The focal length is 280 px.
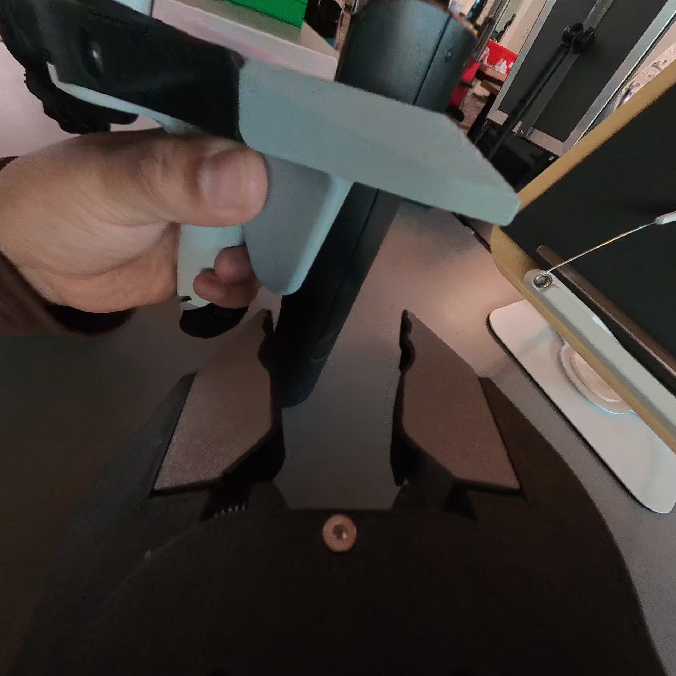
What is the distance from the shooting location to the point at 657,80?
20.2 cm

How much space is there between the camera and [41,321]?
13.4 centimetres

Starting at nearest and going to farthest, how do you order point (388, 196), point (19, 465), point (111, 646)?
1. point (111, 646)
2. point (388, 196)
3. point (19, 465)

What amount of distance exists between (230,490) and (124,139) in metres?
0.11

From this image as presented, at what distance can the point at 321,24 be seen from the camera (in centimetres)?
320.8

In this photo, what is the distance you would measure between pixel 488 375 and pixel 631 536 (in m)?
0.15

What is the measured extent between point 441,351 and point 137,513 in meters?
0.10

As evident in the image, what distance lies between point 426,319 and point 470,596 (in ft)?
0.88

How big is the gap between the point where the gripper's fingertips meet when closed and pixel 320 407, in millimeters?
82

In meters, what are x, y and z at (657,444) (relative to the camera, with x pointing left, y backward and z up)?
(-0.325, -0.288, -0.108)

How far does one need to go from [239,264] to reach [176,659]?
0.391 feet

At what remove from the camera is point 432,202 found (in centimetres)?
6.3

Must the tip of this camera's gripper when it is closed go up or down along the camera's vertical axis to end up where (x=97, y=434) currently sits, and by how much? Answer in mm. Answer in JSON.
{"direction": "down", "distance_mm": 66}

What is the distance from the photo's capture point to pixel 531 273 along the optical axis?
227 mm

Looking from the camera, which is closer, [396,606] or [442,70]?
[396,606]

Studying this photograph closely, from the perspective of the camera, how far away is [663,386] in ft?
0.58

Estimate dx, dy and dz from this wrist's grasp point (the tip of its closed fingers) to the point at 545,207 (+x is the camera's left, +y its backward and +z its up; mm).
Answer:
(-171, -80, 93)

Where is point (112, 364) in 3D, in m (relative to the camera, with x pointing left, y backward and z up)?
(0.139, -0.175, -0.016)

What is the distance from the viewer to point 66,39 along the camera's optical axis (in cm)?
6.4

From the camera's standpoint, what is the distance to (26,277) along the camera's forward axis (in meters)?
0.12

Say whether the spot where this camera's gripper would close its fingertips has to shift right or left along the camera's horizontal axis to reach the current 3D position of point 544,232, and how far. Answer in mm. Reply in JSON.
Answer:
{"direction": "right", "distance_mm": 168}

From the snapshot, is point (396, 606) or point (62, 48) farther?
point (62, 48)

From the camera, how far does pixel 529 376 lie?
0.29m

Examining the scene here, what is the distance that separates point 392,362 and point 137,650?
0.732ft

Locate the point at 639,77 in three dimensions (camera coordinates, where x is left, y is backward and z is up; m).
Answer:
(-1.987, -1.866, 1.711)

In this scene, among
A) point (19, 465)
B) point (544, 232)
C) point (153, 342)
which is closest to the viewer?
point (19, 465)

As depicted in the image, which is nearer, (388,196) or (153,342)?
(388,196)
